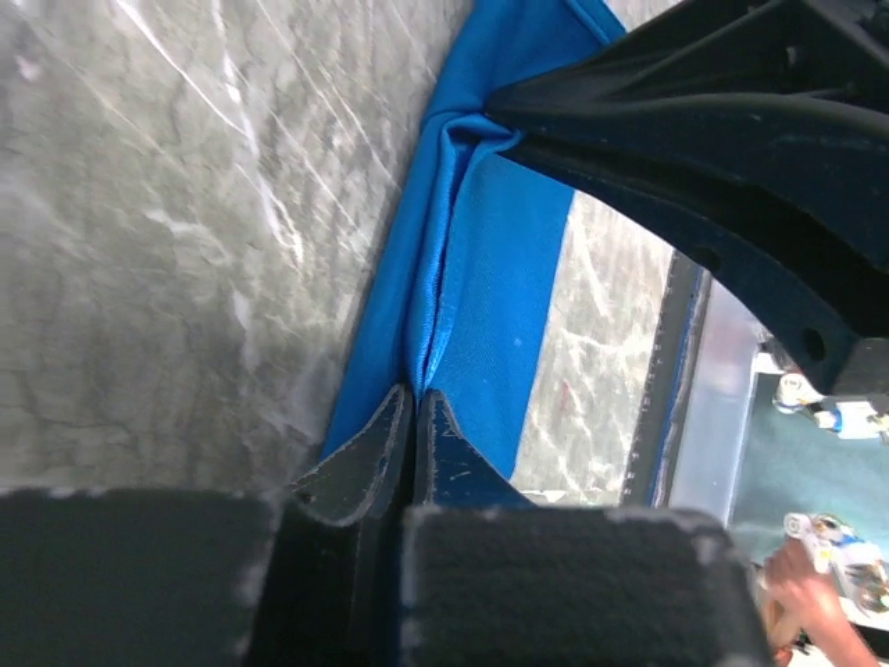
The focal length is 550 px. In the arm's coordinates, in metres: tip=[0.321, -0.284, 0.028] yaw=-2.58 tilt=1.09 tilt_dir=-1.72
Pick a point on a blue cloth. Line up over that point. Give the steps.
Blue cloth: at (459, 305)
Spot straight below the gripper: (377, 391)
Error right in the image ≈ 0.031 m
Error up in the image ≈ 0.024 m
Image right, in the arm's axes = (cos(yaw), sin(yaw)) = (cos(-2.58), sin(-2.58)) = (-0.846, -0.533)
Image up, in the arm's axes = (-sin(yaw), cos(yaw)) = (0.533, -0.846)
Move = error right × image right + error up × image up = 0.031 × (-0.846, -0.533) + 0.024 × (0.533, -0.846) = (-0.013, -0.037) m
New position = tip + move = (0.321, -0.284) + (-0.013, -0.037) = (0.308, -0.321) m
Distance to move = √((-0.013)² + (-0.037)²) = 0.039 m
Already lined up (within 0.02 m)? 0.039 ≥ 0.02, so no
